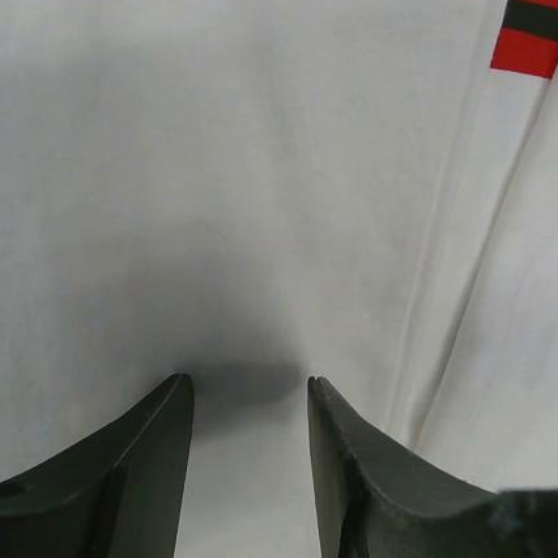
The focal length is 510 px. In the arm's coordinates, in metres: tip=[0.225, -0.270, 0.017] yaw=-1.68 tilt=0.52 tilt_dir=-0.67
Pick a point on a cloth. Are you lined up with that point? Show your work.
Cloth: pixel (194, 179)
Where the gripper would land: (240, 370)
Error right in the picture ≈ -0.011 m
Error up in the picture ≈ 0.058 m
Picture right, in the arm's axes = (cos(yaw), sin(yaw)) = (cos(-1.68), sin(-1.68)) = (-0.109, -0.994)
Picture up, in the arm's axes = (-sin(yaw), cos(yaw)) = (0.994, -0.109)
Move = error right × picture right + error up × picture up = -0.011 × (-0.109, -0.994) + 0.058 × (0.994, -0.109) = (0.059, 0.005) m
New position = tip + move = (0.225, -0.270) + (0.059, 0.005) = (0.284, -0.265) m
Distance to move = √(0.059² + 0.005²) = 0.059 m
Lined up (within 0.02 m)? 0.059 ≥ 0.02, so no
